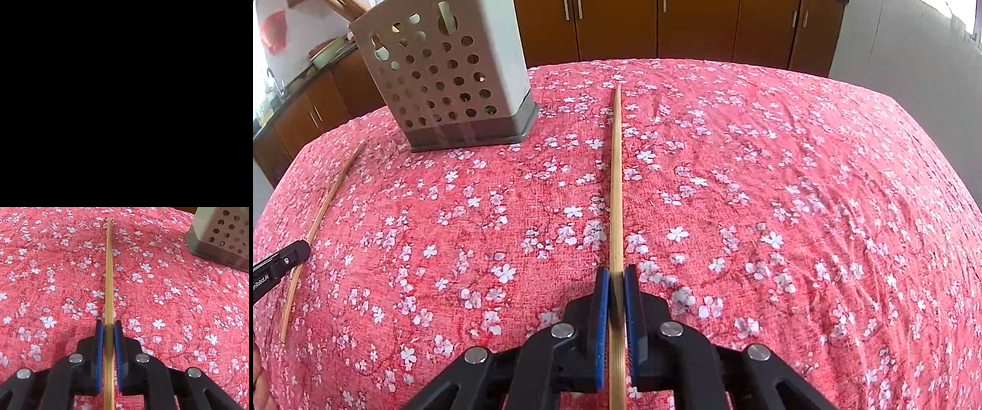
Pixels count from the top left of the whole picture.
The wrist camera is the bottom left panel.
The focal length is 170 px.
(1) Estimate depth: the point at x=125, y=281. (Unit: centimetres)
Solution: Close to 15.8 centimetres.
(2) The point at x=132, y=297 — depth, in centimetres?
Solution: That's 14.9 centimetres.
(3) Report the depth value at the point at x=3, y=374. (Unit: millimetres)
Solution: That's 92 millimetres.
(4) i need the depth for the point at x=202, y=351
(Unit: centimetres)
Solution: 13.2 centimetres, roughly.
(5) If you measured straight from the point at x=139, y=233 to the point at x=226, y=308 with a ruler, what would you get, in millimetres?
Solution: roughly 144 millimetres
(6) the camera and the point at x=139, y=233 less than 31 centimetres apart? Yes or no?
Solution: yes
